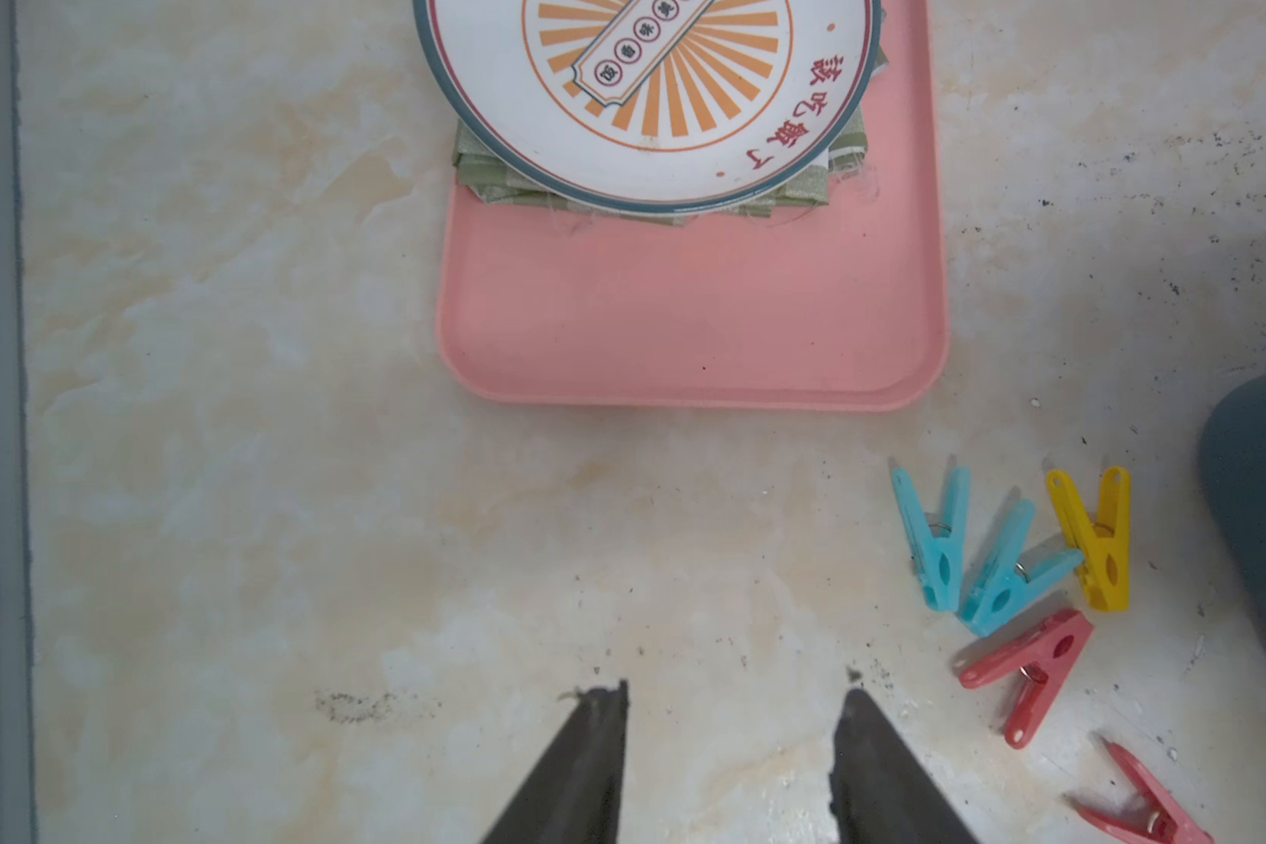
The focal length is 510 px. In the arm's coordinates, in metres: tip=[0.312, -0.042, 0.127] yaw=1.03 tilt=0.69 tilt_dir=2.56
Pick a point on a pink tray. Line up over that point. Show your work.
Pink tray: pixel (793, 311)
Where the gripper would land: (701, 610)
Error right in the picture ~ 0.042 m
Error up in the picture ~ 0.119 m
Picture right, in the arm's axes = (cos(yaw), sin(yaw)) = (cos(1.03), sin(1.03)) = (0.515, 0.857)
Picture up, in the arm's axes = (-sin(yaw), cos(yaw)) = (-0.857, 0.515)
Move = error right * picture right + error up * picture up = 0.042 * (0.515, 0.857) + 0.119 * (-0.857, 0.515) = (-0.080, 0.097) m
Goal = tip + move = (0.312, -0.042) + (-0.080, 0.097) = (0.232, 0.055) m
Length of the move = sqrt((-0.080)**2 + 0.097**2) = 0.126 m
Lined up before moving (within 0.02 m)? 0.126 >= 0.02, so no
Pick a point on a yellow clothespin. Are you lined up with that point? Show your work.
Yellow clothespin: pixel (1103, 540)
Where the gripper would land: (701, 610)
Error right in the picture ~ 0.162 m
Error up in the picture ~ 0.025 m
Picture right, in the arm's axes = (cos(yaw), sin(yaw)) = (cos(1.03), sin(1.03)) = (0.515, 0.857)
Picture up, in the arm's axes = (-sin(yaw), cos(yaw)) = (-0.857, 0.515)
Move = error right * picture right + error up * picture up = 0.162 * (0.515, 0.857) + 0.025 * (-0.857, 0.515) = (0.062, 0.152) m
Goal = tip + move = (0.312, -0.042) + (0.062, 0.152) = (0.374, 0.110) m
Length of the move = sqrt(0.062**2 + 0.152**2) = 0.164 m
Lined up (within 0.02 m)? 0.164 >= 0.02, so no
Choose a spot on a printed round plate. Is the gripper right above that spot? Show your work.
Printed round plate: pixel (656, 63)
Where the gripper would land: (701, 610)
Error right in the picture ~ -0.021 m
Error up in the picture ~ 0.223 m
Picture right, in the arm's axes = (cos(yaw), sin(yaw)) = (cos(1.03), sin(1.03)) = (0.515, 0.857)
Picture up, in the arm's axes = (-sin(yaw), cos(yaw)) = (-0.857, 0.515)
Move = error right * picture right + error up * picture up = -0.021 * (0.515, 0.857) + 0.223 * (-0.857, 0.515) = (-0.202, 0.097) m
Goal = tip + move = (0.312, -0.042) + (-0.202, 0.097) = (0.110, 0.055) m
Length of the move = sqrt((-0.202)**2 + 0.097**2) = 0.224 m
Lined up (within 0.02 m)? 0.224 >= 0.02, so no
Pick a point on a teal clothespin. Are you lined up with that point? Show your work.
Teal clothespin: pixel (1007, 587)
Where the gripper would land: (701, 610)
Error right in the picture ~ 0.120 m
Error up in the picture ~ 0.008 m
Picture right, in the arm's axes = (cos(yaw), sin(yaw)) = (cos(1.03), sin(1.03)) = (0.515, 0.857)
Picture up, in the arm's axes = (-sin(yaw), cos(yaw)) = (-0.857, 0.515)
Move = error right * picture right + error up * picture up = 0.120 * (0.515, 0.857) + 0.008 * (-0.857, 0.515) = (0.055, 0.107) m
Goal = tip + move = (0.312, -0.042) + (0.055, 0.107) = (0.367, 0.065) m
Length of the move = sqrt(0.055**2 + 0.107**2) = 0.120 m
Lined up (within 0.02 m)? 0.120 >= 0.02, so no
